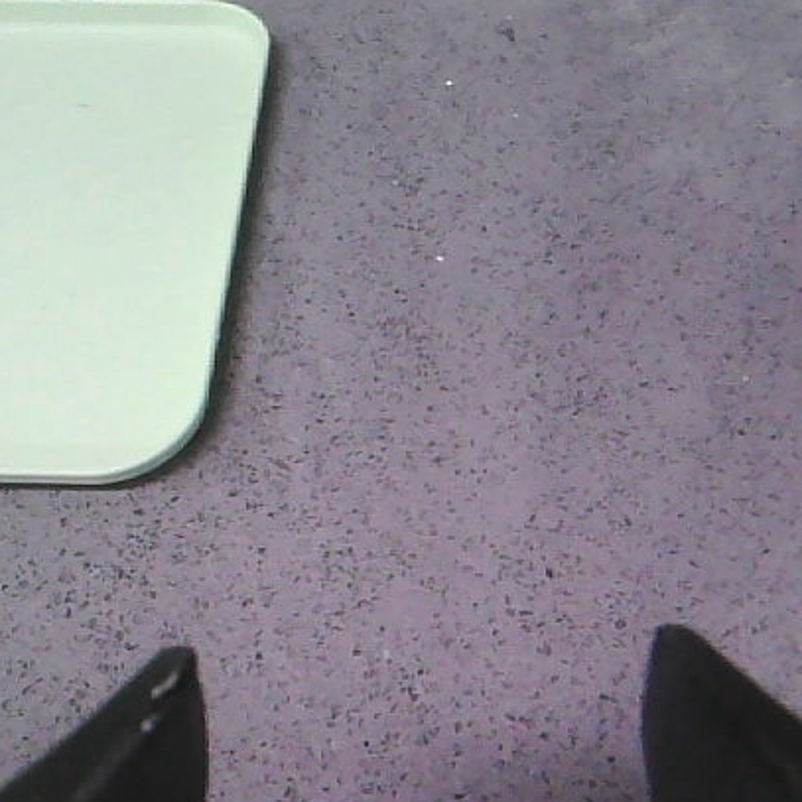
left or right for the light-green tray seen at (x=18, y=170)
Left
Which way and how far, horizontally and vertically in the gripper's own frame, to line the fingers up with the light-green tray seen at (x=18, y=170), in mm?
Left 175 mm and up 34 mm
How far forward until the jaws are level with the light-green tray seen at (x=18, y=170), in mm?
331 mm
